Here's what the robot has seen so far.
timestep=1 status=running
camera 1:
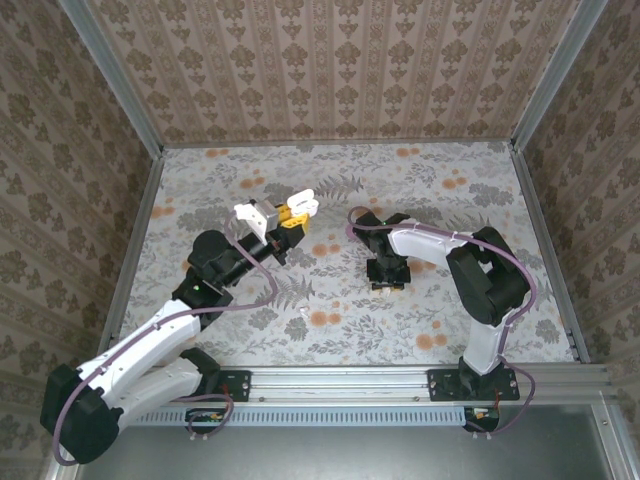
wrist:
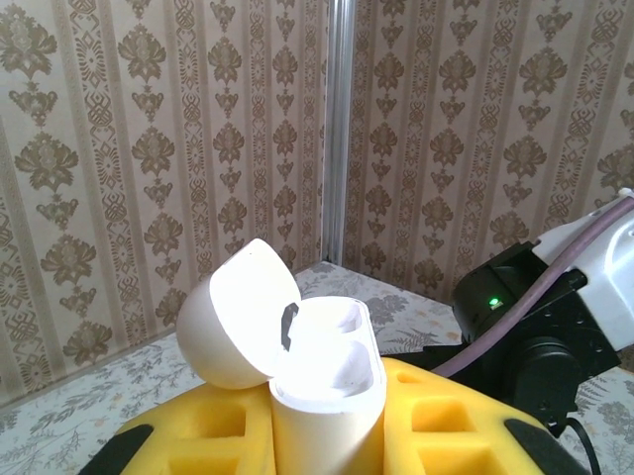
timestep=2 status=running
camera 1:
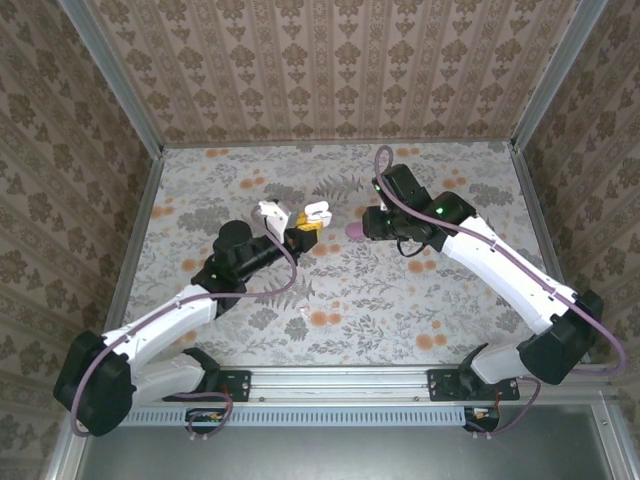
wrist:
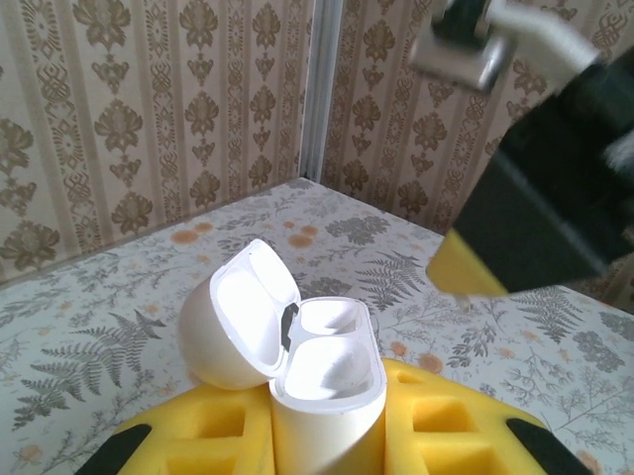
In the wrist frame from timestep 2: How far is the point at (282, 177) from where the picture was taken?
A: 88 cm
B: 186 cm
A
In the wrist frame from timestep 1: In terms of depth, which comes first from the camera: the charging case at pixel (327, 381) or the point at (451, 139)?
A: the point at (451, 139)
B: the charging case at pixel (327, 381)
B
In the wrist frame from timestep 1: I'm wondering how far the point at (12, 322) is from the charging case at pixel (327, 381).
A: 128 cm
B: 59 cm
B
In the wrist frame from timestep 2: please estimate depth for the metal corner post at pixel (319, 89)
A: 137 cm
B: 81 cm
B
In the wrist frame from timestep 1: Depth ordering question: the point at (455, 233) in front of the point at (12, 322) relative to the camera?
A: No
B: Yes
A
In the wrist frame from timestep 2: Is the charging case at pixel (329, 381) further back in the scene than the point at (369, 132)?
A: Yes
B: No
B
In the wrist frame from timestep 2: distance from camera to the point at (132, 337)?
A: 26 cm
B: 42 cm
B
